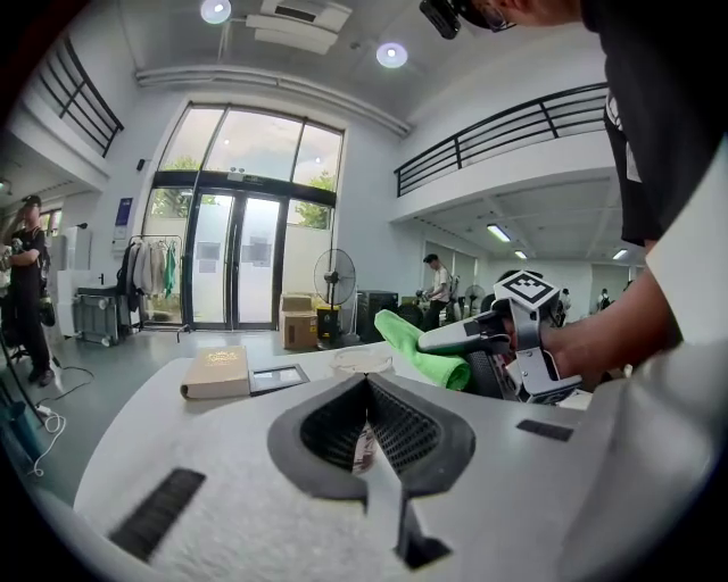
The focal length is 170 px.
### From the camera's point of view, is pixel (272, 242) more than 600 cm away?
No.

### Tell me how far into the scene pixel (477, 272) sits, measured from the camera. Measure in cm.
584.2 cm.

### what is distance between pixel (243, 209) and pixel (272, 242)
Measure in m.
0.780 m.

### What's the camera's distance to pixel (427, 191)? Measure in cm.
276.8 cm.

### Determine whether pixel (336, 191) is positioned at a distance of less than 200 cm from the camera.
No.

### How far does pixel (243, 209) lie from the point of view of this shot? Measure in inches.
96.4 in.

